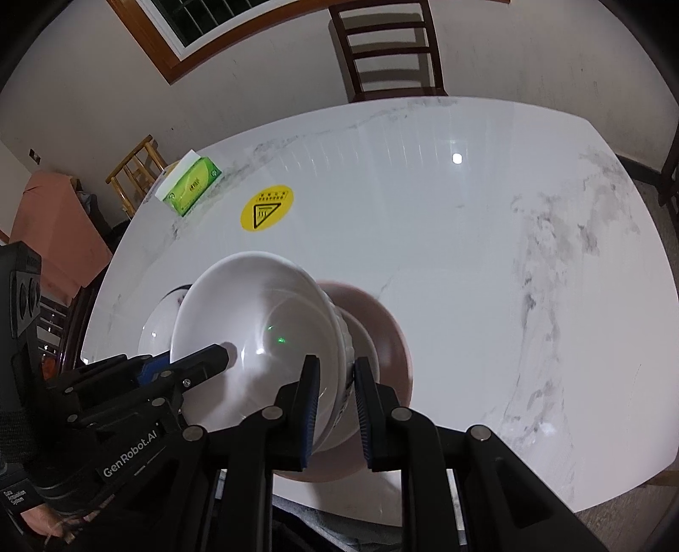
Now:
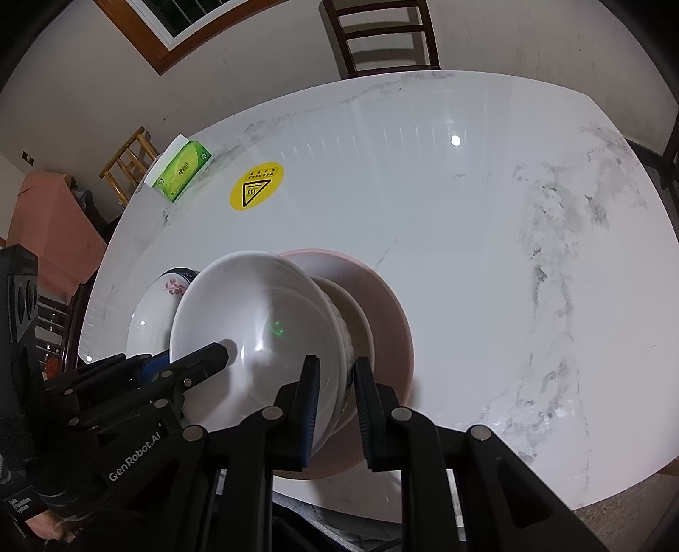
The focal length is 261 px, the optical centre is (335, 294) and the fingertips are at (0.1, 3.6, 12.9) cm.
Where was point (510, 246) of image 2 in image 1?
[503, 275]
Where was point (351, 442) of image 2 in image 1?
[349, 449]
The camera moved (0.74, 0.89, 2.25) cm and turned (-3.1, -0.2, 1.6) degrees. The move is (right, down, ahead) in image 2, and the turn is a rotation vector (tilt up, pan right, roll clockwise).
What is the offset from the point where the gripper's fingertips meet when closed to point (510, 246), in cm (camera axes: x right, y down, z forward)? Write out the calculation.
Same point in image 1: (503, 275)
Lens distortion: too large to triangulate
Depth by eye ≈ 20.9 cm
Right of the camera ≈ 17.0 cm
Down from the camera ≈ -4.6 cm
From the fingertips = (right, down, depth) - fingertips = (17.0, -4.6, 20.9) - (0.1, 3.6, 12.9) = (16.9, -8.2, 8.0) cm
Would closing now pinch that exact spot? no
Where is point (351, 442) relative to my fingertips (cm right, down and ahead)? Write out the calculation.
Same point in image 1: (349, 449)
Lens distortion: too large to triangulate
Depth by eye ≈ 13.2 cm
Right of the camera ≈ 0.9 cm
Down from the camera ≈ 8.5 cm
From the fingertips = (right, down, depth) - fingertips = (0.9, 8.5, 13.2) - (0.1, 3.6, 12.9) = (0.8, 4.9, 0.3) cm
Would closing now pinch that exact spot? no
